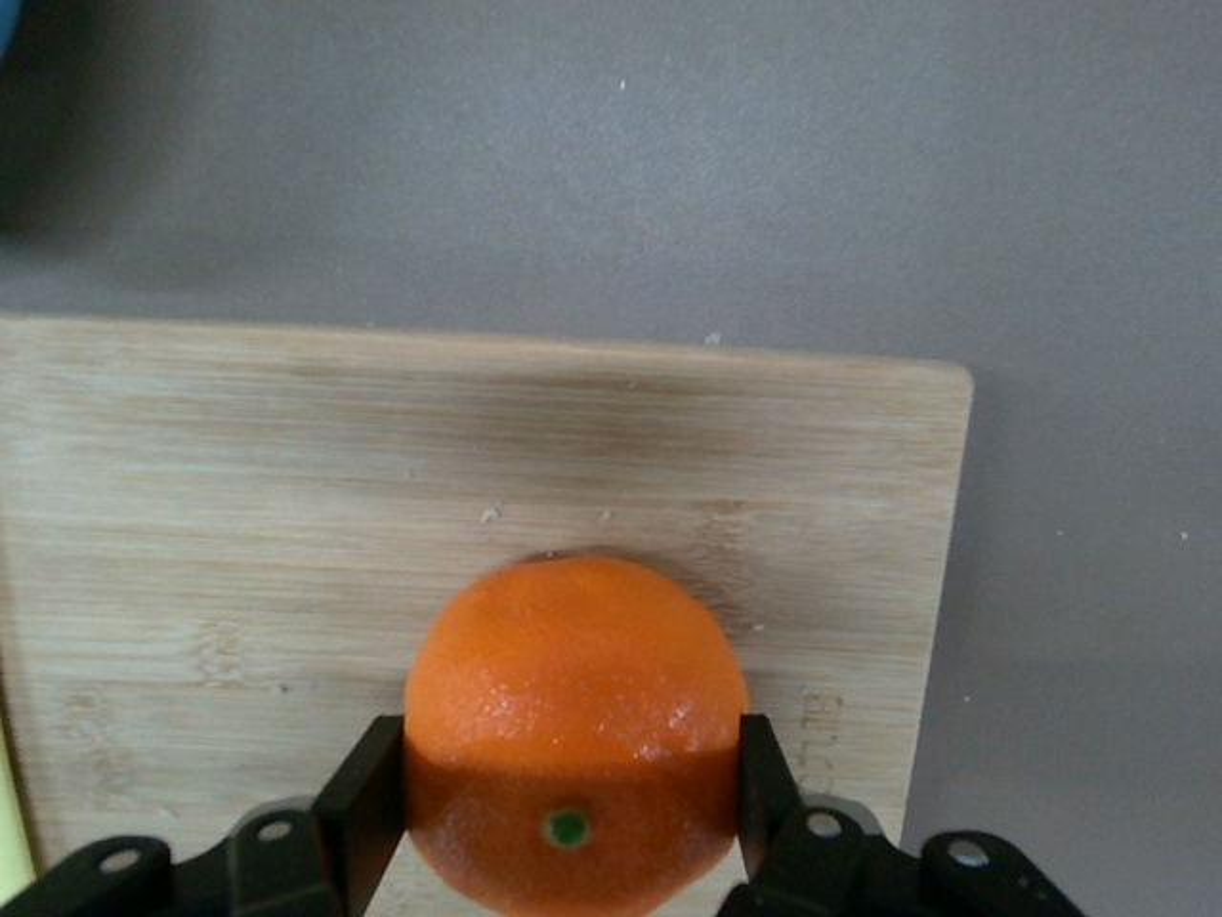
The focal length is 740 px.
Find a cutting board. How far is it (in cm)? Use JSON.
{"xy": [249, 511], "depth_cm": 17.6}
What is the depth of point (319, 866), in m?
0.101
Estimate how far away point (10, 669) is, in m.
0.185
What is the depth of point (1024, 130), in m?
0.171
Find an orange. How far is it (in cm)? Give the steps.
Pixel: (579, 692)
Opposite edges: (405, 736), (737, 736)
Apparent size = 737 - 405 = 332 px
Physical size ≈ 6.4 cm
Distance from the camera = focal length × physical size / apparent size = 740 × 6.4 / 332 = 14.3 cm
